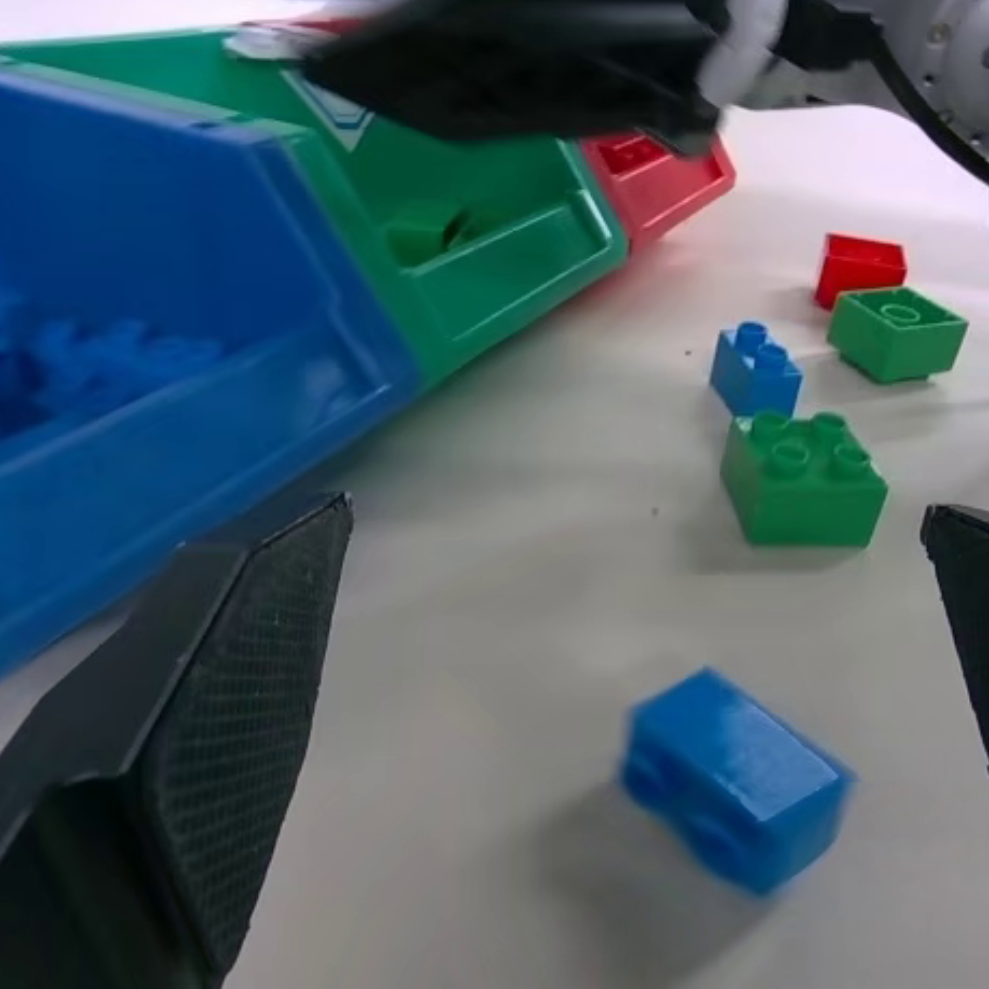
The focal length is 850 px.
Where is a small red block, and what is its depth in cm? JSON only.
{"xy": [862, 268], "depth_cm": 33.3}
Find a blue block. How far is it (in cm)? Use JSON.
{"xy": [735, 778], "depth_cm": 13.7}
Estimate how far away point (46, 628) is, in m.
0.13
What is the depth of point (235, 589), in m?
0.07
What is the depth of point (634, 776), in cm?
14.8
